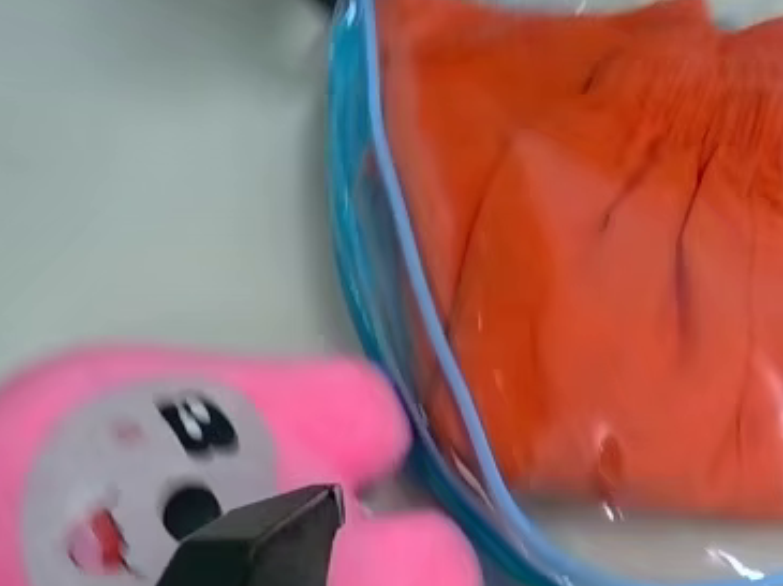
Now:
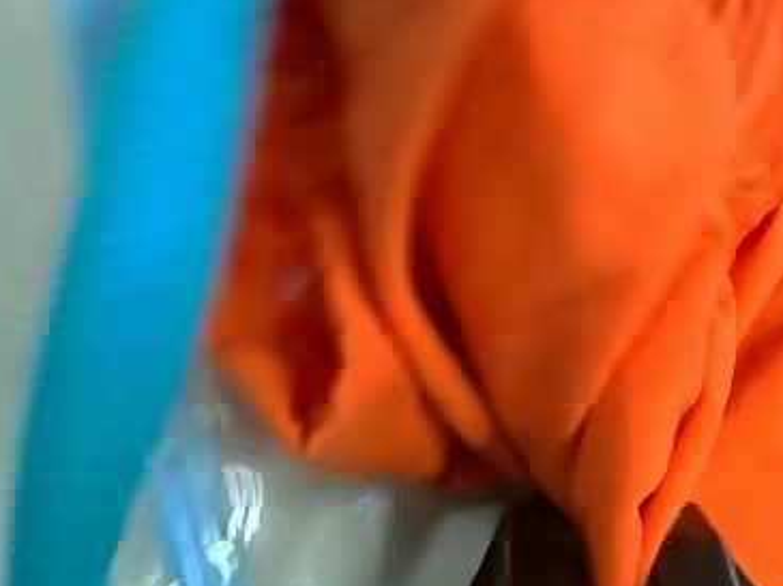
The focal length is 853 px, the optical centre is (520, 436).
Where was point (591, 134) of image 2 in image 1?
[627, 406]
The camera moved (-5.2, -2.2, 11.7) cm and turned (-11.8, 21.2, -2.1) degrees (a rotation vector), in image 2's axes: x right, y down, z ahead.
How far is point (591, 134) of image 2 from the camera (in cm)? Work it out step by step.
Same point in image 1: (627, 406)
Lens distortion: small
Without the rotation = (627, 406) rotated by (11.8, -21.2, 2.1) degrees = (308, 220)
Shift in x = 308 - 591 = -283 px
Pixels from centre = 308 - 520 = -212 px
Depth = (focal length * move right - pixels from centre * move ahead) / shift = (853 * (-5.2) - (-212) * 11.7) / (-283) = (-4435.6 - (-2480.4)) / (-283) = -1955.2 / (-283) = 6.9 cm
